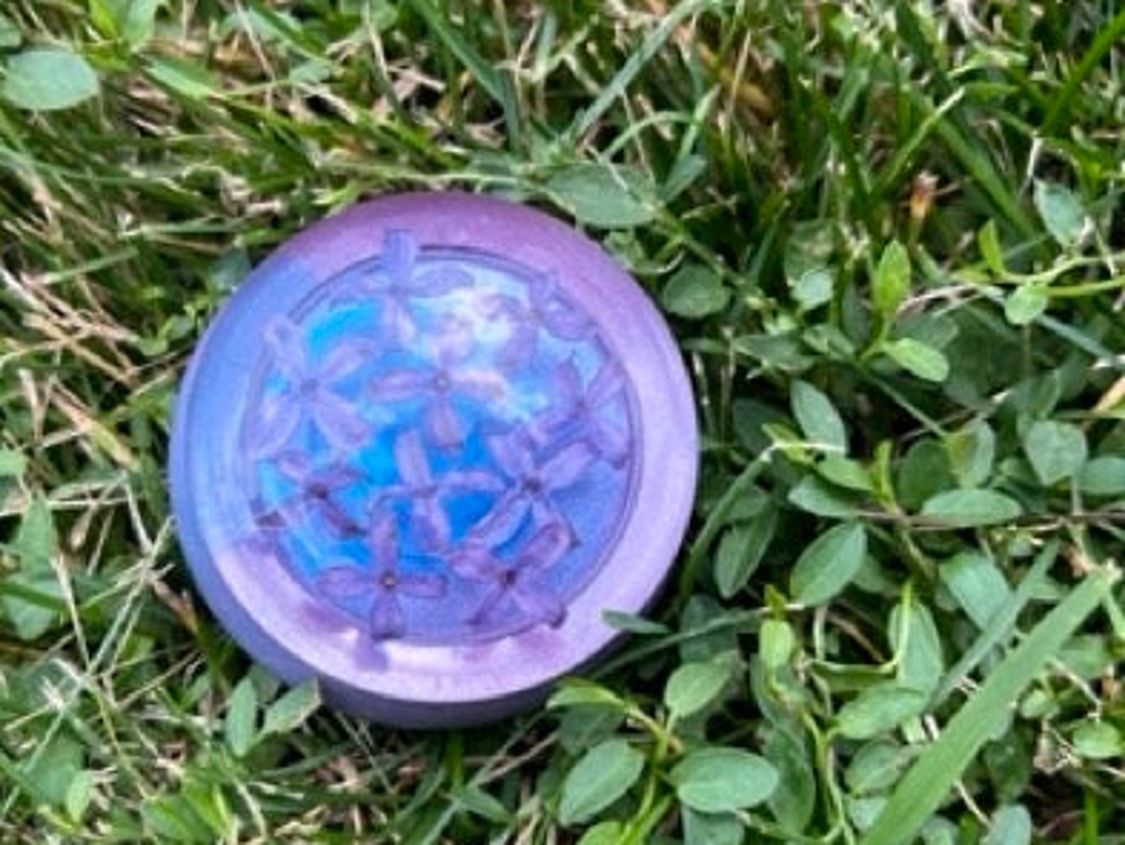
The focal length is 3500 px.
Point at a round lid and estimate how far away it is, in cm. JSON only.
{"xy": [430, 456], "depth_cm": 41.9}
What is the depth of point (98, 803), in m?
0.426
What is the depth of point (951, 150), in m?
0.435
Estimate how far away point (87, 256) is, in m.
0.447
